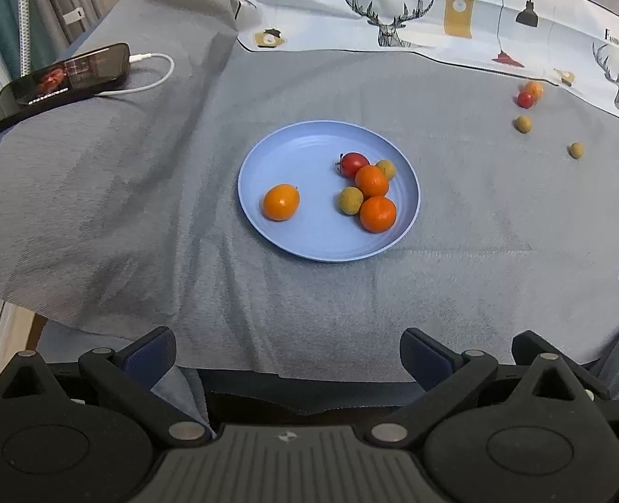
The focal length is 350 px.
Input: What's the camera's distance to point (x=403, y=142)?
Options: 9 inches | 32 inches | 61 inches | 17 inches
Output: 17 inches
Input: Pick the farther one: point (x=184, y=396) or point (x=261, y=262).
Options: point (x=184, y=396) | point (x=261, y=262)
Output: point (x=261, y=262)
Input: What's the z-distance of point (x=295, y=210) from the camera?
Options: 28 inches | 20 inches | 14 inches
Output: 14 inches
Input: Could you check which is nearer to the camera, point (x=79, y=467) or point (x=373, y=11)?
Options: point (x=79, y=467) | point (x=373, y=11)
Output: point (x=79, y=467)
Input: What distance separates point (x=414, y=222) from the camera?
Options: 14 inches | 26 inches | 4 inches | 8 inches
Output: 14 inches
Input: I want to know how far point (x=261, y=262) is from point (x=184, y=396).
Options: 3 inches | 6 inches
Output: 6 inches
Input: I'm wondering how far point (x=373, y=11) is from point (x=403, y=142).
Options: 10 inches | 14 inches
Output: 14 inches
